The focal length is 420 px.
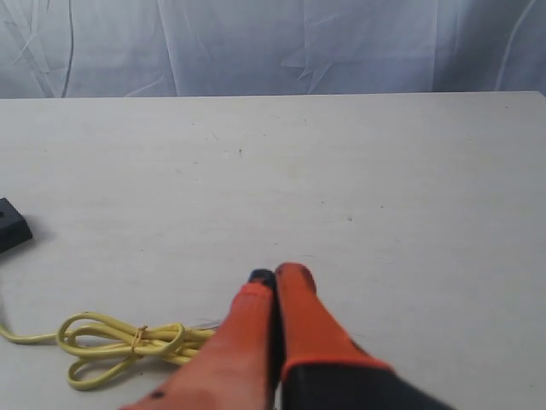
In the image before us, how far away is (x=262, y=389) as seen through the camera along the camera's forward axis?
6.5 cm

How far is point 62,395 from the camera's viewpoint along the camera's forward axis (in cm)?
27.8

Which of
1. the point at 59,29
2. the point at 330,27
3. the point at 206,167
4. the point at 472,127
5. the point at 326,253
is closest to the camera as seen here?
the point at 326,253

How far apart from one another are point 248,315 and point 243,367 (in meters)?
0.019

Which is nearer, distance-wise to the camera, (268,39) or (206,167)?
(206,167)

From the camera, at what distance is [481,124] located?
1.834 ft

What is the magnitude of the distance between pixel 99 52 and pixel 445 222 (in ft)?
2.211

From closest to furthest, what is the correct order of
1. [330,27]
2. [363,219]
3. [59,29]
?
[363,219] < [330,27] < [59,29]

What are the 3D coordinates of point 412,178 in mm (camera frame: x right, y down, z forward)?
(154, -9, 463)

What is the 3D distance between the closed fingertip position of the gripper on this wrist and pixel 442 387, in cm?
21.0

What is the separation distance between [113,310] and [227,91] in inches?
21.18

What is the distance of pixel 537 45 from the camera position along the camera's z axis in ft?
2.273

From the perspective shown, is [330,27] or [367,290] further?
[330,27]

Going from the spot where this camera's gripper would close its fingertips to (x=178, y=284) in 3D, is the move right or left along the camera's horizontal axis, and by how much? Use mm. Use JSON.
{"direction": "left", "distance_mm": 79}

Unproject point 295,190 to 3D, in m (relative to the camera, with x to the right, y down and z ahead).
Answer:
(0.026, 0.004, 0.454)

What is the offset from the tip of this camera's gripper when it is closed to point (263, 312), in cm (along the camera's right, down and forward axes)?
(-0.3, -0.7, -2.9)

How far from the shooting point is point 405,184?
45.5 centimetres

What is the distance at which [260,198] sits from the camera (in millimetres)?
445

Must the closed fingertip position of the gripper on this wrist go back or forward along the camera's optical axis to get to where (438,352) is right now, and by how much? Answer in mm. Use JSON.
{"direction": "forward", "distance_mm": 173}

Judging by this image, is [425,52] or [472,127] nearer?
[472,127]

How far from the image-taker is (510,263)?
1.171ft

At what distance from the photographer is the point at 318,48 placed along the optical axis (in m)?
0.725

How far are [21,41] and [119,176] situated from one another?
1.569 ft

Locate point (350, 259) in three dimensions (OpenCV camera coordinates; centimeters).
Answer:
(6.8, 6.3, 36.7)

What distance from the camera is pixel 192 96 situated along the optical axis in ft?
2.642

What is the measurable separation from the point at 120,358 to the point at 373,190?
0.945 feet

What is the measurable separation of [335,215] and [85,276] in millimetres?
234
